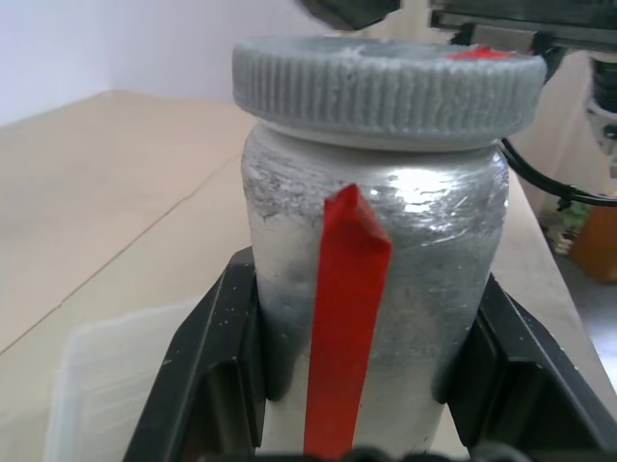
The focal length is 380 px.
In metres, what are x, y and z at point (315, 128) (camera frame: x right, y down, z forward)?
(0.001, -0.015, 0.053)

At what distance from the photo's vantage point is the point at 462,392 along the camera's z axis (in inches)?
2.80

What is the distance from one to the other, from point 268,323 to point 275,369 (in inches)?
0.40

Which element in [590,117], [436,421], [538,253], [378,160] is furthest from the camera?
[538,253]

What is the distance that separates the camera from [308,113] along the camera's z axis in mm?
53

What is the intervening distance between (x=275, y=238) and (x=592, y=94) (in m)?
0.28

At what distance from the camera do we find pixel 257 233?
6.4 cm

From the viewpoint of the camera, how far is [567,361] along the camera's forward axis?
0.06m

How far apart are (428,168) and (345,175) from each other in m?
0.01

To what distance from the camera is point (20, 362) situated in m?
0.24

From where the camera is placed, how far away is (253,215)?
2.50 inches

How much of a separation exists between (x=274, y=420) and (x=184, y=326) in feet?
0.10

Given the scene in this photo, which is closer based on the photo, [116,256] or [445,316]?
[445,316]

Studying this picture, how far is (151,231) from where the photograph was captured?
368 mm

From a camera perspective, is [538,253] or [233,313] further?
[538,253]

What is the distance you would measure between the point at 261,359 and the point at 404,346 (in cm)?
2.7

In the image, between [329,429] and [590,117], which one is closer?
[329,429]

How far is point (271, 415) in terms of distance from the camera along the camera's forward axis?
0.08 metres

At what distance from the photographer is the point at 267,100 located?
2.20 inches

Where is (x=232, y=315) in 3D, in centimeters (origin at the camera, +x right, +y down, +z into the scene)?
(-1.3, 1.4, 6.5)

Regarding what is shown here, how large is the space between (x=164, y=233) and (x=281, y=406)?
0.32 m

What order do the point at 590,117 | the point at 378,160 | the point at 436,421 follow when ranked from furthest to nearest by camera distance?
1. the point at 590,117
2. the point at 436,421
3. the point at 378,160

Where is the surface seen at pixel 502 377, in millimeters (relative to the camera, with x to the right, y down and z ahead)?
(31, 24, 61)
